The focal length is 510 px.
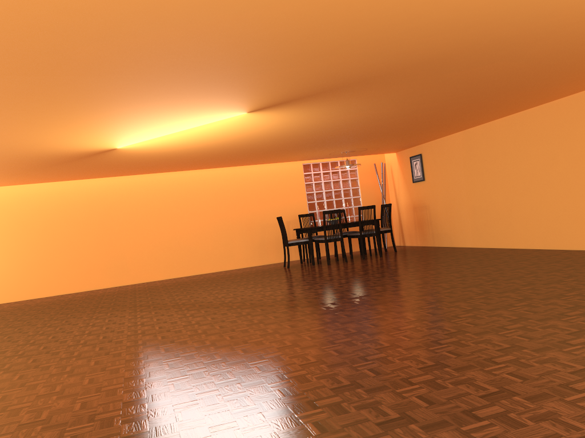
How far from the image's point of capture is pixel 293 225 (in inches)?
357

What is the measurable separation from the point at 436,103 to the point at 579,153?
1798 mm

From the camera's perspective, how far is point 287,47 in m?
2.90

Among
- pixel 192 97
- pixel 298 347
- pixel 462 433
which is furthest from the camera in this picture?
pixel 192 97

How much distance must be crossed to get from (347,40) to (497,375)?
6.38 ft

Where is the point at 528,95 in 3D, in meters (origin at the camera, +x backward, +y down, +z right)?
(-5.26, -1.28, 2.45)

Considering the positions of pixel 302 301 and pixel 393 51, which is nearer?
pixel 393 51

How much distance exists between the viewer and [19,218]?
7749mm

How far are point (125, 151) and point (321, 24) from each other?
370 cm

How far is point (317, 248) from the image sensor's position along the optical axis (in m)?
8.63

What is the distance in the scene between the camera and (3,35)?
90.0 inches

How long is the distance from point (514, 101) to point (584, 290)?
2.72 meters

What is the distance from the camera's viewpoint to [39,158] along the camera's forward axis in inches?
214

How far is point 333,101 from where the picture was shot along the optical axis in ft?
14.5

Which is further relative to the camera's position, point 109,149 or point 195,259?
point 195,259

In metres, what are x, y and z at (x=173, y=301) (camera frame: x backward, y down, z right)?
(-5.52, 0.90, -1.30)

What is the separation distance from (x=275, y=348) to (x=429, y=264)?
3.53 m

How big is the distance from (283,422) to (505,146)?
227 inches

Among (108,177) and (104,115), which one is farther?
(108,177)

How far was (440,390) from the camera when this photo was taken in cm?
196

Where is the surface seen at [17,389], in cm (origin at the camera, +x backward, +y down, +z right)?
(-272, 92, -148)

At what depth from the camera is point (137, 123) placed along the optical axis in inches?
172

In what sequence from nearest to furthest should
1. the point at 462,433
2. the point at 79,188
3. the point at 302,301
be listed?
the point at 462,433 → the point at 302,301 → the point at 79,188
